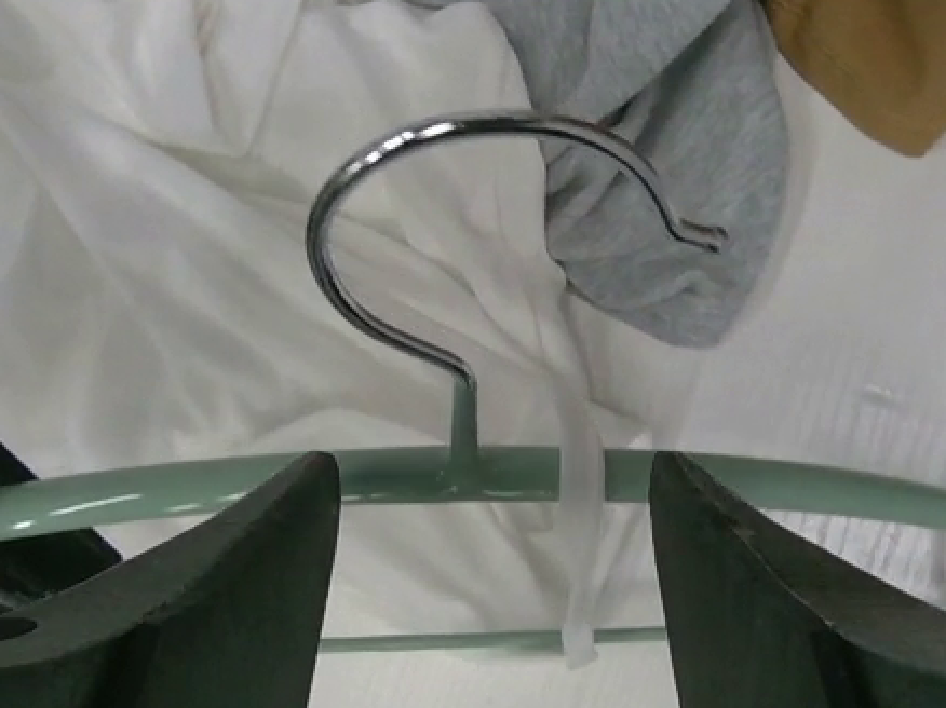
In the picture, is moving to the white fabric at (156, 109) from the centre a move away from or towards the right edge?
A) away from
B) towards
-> A)
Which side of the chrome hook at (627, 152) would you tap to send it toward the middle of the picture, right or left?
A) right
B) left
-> A)
